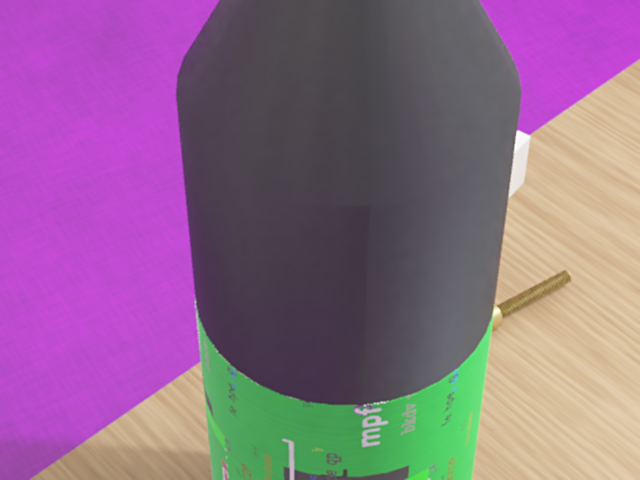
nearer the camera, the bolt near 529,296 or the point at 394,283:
the point at 394,283
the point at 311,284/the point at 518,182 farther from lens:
the point at 518,182
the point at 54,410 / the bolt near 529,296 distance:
204 mm
